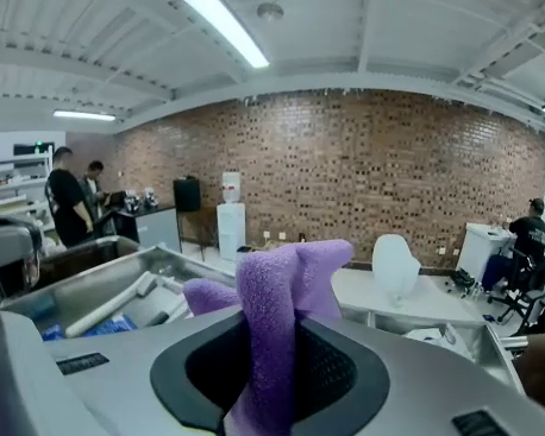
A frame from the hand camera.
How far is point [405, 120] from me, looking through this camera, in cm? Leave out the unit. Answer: 238.9
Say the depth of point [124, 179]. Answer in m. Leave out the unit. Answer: 4.872
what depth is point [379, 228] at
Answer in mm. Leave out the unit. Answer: 2924
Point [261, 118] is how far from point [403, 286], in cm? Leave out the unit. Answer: 367.8
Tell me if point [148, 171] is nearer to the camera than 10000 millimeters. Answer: Yes
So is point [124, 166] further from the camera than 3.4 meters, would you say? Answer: Yes
